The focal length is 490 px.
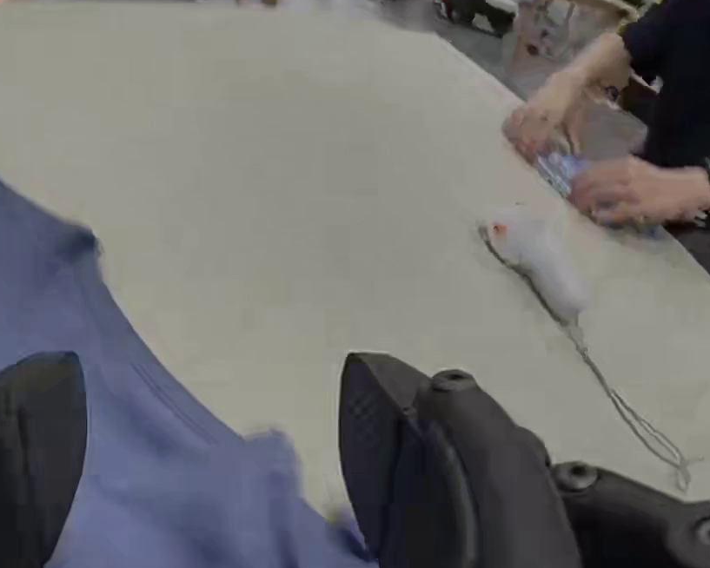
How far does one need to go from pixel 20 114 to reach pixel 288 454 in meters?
0.417

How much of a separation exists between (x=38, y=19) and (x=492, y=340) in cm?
76.6

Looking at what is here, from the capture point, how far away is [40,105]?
419mm

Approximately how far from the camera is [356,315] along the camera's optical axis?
0.360 metres

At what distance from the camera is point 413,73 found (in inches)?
30.32

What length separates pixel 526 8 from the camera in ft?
13.124

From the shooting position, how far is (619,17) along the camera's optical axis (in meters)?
1.773

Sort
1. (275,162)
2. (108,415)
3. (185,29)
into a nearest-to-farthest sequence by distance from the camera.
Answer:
(108,415)
(275,162)
(185,29)

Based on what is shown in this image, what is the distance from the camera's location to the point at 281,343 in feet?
1.062

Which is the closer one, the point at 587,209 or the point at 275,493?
the point at 275,493

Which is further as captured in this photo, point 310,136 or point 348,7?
point 348,7

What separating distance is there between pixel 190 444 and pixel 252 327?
3.90 inches

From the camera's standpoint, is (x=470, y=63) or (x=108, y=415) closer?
(x=108, y=415)

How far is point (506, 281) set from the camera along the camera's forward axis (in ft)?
1.429

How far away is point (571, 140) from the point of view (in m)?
0.695

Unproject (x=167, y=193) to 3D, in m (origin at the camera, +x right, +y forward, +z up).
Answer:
(-0.157, 0.389, 0.073)

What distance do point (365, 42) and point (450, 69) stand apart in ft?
0.544

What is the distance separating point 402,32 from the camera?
953 mm

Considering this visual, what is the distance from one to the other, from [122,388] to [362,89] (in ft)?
1.803

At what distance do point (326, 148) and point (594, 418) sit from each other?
364 mm

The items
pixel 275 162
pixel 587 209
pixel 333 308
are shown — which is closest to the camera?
pixel 333 308

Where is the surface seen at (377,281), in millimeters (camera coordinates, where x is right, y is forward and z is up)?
(18, 392, 1)

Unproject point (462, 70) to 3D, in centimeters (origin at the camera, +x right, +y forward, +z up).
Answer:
(21.8, 86.5, 38.0)
